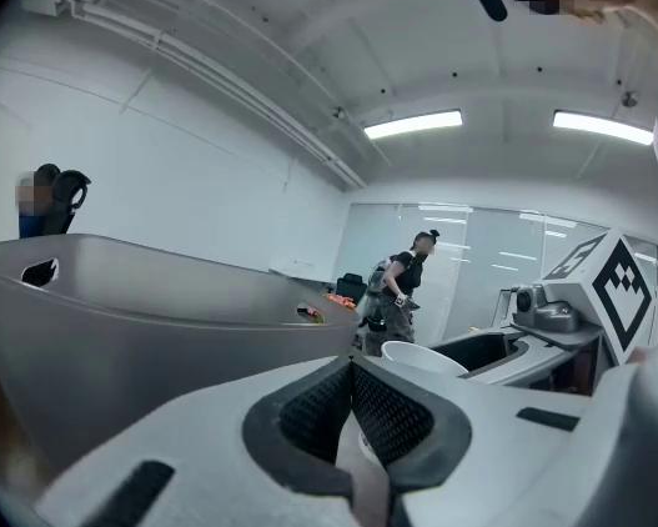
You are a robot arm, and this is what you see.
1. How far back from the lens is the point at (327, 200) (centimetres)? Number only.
353.3
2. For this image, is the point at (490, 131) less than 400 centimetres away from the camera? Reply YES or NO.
YES
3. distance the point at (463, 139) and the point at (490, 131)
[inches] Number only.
18.4
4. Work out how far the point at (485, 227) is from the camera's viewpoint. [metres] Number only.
2.042
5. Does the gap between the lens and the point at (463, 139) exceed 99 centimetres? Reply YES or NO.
YES
